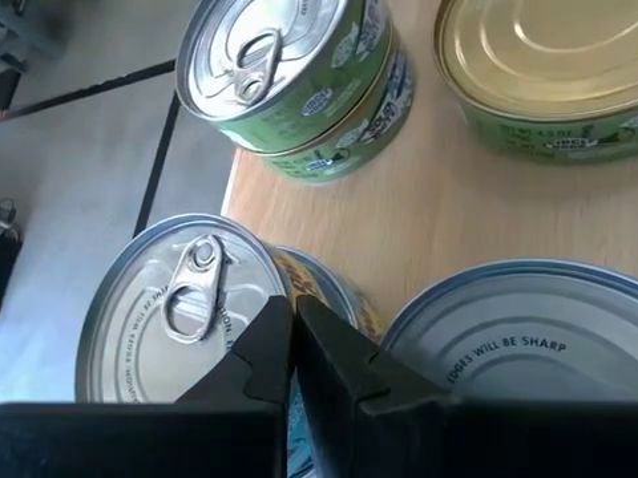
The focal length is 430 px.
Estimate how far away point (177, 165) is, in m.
1.804
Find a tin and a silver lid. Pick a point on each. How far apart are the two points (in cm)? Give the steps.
Tin: pixel (281, 61), depth ≈ 14.8 cm
Silver lid: pixel (528, 329), depth ≈ 10.7 cm
Gap across the image ≈ 10.3 cm
Depth gap = 14.8 - 10.7 = 4.1 cm
Straight-line distance = √(gap across the image² + depth gap²) = √(10.3² + 4.1²) = 11.1 cm
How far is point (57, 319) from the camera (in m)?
1.980
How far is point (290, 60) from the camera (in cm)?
14.6
